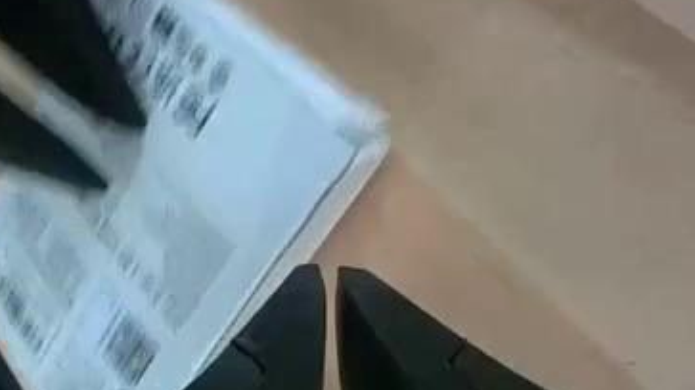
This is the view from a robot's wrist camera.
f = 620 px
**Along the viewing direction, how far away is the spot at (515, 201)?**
Approximately 11.9cm.

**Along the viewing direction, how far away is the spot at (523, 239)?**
Approximately 11.8cm.

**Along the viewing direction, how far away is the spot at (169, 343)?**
Approximately 14.3cm.

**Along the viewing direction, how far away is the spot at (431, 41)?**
Approximately 12.5cm.

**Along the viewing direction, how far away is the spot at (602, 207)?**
Approximately 11.2cm.

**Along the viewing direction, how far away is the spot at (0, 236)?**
Approximately 17.4cm.

